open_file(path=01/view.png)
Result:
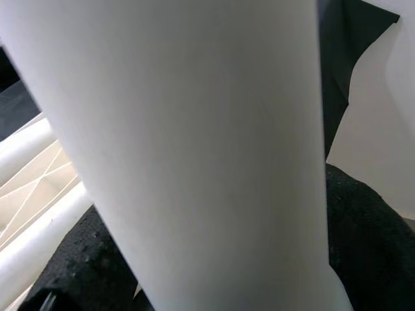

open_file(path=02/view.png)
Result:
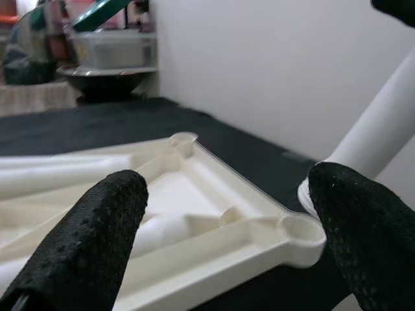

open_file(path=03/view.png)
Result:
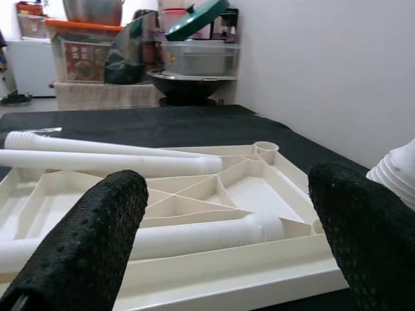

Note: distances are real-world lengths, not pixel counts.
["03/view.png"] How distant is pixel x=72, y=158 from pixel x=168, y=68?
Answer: Taking depth into account, pixel x=168, y=68 and pixel x=72, y=158 are 73.5 centimeters apart.
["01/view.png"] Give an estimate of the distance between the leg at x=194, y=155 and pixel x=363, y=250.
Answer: From the leg at x=194, y=155 to pixel x=363, y=250 it is 4.6 centimeters.
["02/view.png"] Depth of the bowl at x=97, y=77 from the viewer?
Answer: Along the camera's viewing axis, the bowl at x=97, y=77 is 88.5 centimeters out.
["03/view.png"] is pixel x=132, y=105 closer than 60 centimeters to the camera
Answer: no
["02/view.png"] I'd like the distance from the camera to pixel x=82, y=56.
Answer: Seen from the camera, pixel x=82, y=56 lies at a depth of 93.9 centimeters.
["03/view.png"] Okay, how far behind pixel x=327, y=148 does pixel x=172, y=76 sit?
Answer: How much farther pixel x=172, y=76 is than pixel x=327, y=148 from the camera: 28.5 centimeters.
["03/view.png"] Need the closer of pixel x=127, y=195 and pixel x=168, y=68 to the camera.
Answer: Between pixel x=127, y=195 and pixel x=168, y=68, the one that comes first in depth is pixel x=127, y=195.
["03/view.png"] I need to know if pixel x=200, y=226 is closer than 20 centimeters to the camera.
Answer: no
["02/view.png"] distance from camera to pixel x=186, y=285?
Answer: Pixel x=186, y=285 is at a depth of 21.4 centimeters.
